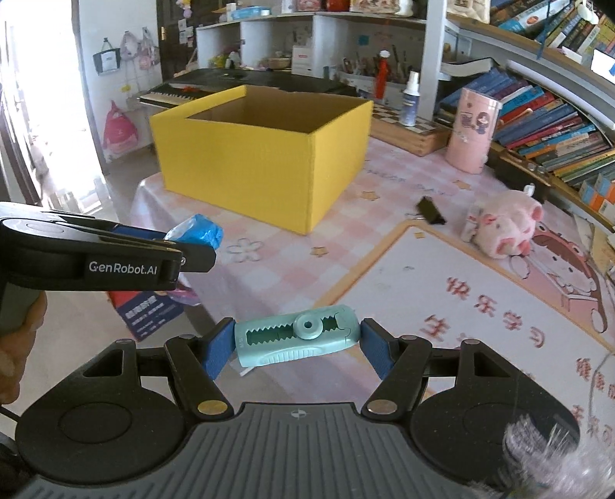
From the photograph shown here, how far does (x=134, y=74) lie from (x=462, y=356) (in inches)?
105.77

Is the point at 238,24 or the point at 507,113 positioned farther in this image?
the point at 238,24

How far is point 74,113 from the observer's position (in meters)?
1.702

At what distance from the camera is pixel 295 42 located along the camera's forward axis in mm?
1031

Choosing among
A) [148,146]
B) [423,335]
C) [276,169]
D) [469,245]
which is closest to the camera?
[423,335]

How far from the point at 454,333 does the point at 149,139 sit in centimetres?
273.7

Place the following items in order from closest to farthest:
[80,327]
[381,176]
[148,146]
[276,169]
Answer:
1. [276,169]
2. [381,176]
3. [80,327]
4. [148,146]

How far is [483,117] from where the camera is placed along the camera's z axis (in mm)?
415

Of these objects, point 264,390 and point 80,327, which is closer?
point 264,390

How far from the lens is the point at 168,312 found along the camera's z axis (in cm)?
100.6

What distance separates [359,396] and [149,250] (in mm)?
183

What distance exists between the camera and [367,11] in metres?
0.525

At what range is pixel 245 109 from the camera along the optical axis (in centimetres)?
47.2

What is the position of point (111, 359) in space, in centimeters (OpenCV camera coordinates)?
(-5.9, 3.3, 6.8)

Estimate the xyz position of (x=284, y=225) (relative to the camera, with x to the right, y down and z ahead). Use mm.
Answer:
(-25, -27, 321)

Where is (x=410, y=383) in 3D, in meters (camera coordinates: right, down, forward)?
(0.027, 0.034, 0.064)

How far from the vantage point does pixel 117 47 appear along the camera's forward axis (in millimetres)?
1497

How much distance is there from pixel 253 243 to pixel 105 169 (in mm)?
2530

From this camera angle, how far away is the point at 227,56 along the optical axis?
1120 mm

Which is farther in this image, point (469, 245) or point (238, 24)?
point (238, 24)

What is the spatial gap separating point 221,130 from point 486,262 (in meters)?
0.338

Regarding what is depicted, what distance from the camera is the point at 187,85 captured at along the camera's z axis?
93.8 cm

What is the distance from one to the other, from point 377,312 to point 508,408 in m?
0.201
